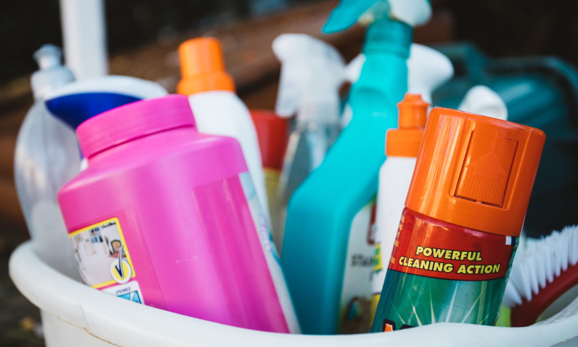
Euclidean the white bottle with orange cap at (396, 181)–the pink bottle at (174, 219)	13 centimeters.
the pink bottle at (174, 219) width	11 centimeters.
